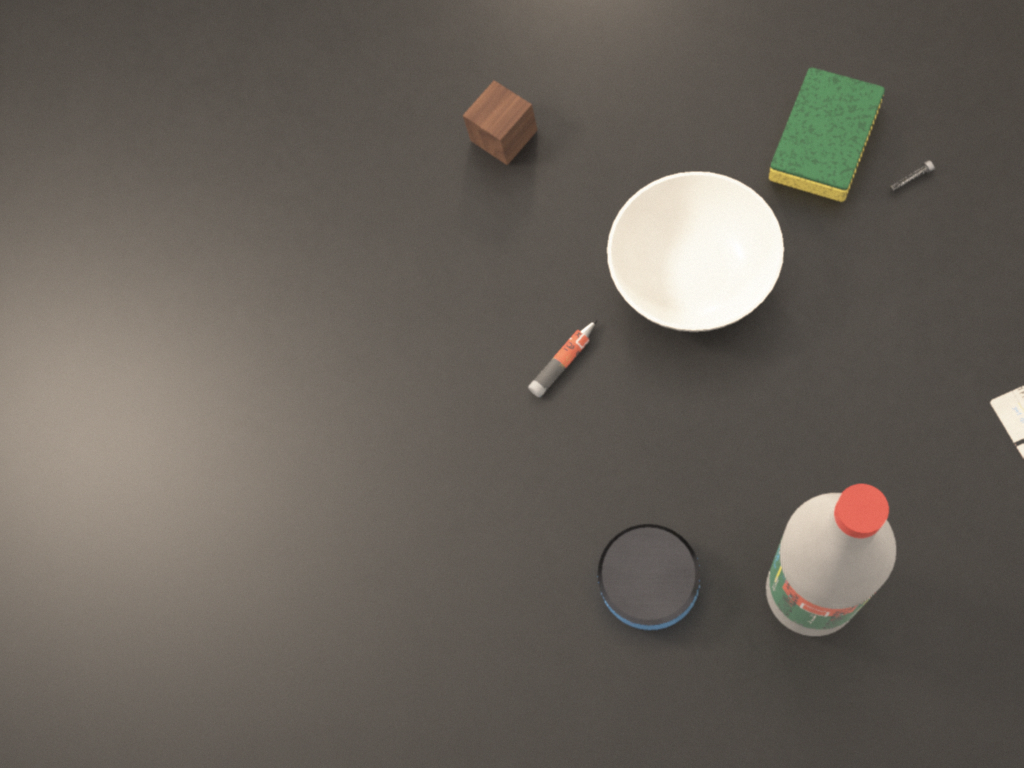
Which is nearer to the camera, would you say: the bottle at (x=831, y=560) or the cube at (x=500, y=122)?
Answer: bottle
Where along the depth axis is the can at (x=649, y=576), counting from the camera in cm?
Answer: 99.0
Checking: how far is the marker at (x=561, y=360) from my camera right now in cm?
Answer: 108.5
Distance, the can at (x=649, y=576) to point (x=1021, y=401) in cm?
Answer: 35.9
